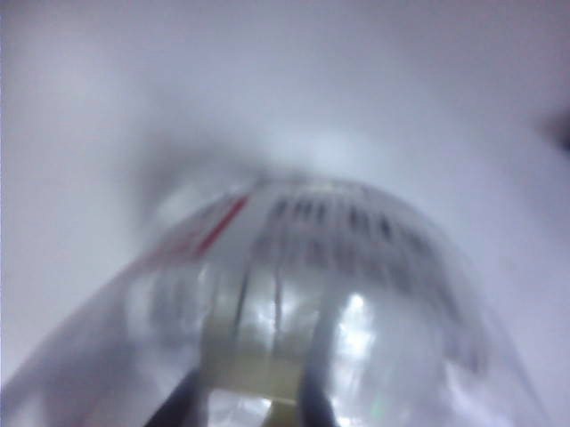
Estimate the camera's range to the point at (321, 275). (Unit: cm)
10.7 centimetres
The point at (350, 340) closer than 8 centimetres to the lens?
no
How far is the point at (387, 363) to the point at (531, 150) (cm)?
6.7 centimetres
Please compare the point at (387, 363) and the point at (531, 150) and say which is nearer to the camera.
the point at (531, 150)
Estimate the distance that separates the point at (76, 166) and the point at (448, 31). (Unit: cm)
9.8 centimetres
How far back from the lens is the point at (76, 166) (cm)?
11.1 centimetres
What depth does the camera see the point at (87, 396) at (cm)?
14.2 centimetres
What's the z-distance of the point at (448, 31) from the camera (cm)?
8.1 centimetres
